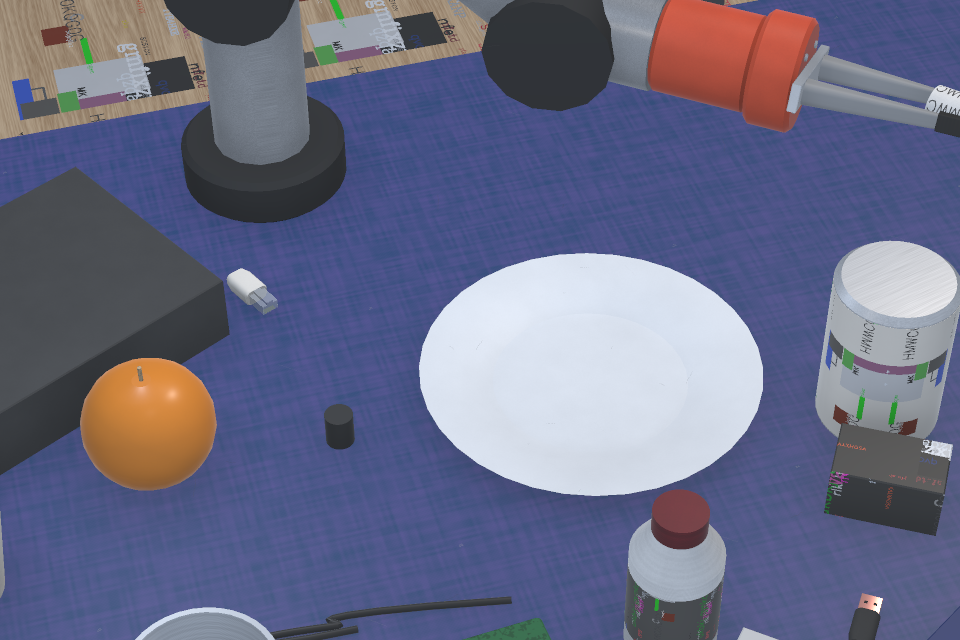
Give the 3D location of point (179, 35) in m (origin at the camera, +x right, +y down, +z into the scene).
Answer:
(-0.457, -0.433, 3.144)

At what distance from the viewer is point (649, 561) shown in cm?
107.5

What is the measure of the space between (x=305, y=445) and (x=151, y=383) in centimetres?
11.1

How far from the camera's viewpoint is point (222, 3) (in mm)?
1282

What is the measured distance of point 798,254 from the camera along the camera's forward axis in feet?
4.490

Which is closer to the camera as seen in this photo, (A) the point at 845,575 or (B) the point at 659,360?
(A) the point at 845,575

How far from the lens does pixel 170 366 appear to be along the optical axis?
1.200 metres

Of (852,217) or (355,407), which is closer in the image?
(355,407)

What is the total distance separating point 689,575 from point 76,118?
2.092m

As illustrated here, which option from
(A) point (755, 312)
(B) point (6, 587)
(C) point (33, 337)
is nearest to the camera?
(B) point (6, 587)

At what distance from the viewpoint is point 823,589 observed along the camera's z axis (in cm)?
116.3

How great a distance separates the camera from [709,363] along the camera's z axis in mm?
1281

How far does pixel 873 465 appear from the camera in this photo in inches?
46.52

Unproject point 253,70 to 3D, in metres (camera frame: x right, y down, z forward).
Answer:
(-0.146, -0.161, 1.333)

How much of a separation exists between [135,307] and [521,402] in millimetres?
244

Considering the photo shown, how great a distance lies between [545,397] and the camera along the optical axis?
1.268 m

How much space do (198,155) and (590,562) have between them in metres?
0.416
